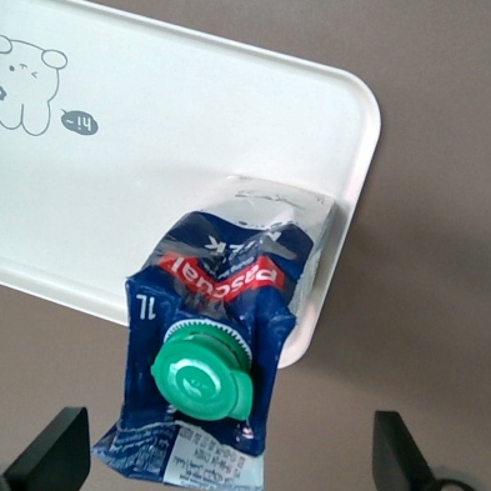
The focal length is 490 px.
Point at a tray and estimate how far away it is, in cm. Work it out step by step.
Location: (91, 119)
Edge pixels: (92, 314), (170, 25)
Size in pixels = sqrt((170 - 92)^2 + (314 - 25)^2) = 299 px
Real size: about 22.5 cm
Depth = focal length * real size / size in pixels = 490 * 22.5 / 299 = 36.9 cm
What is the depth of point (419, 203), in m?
0.323
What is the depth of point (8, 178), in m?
0.368
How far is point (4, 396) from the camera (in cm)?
43.9
